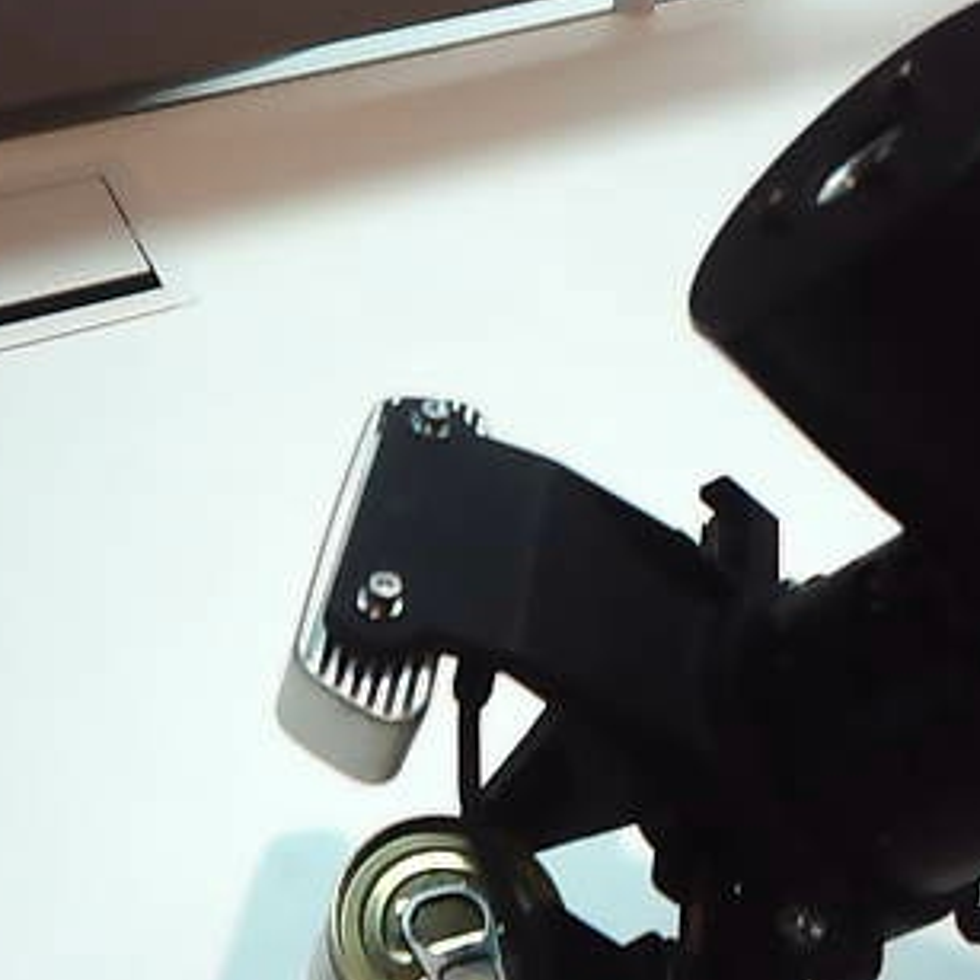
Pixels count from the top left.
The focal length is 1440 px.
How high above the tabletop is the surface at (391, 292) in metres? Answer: 0.000m
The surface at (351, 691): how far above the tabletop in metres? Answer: 0.202m
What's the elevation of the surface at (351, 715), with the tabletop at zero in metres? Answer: 0.198m
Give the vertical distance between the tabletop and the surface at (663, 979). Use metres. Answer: 0.149m
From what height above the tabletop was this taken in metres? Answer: 0.390m
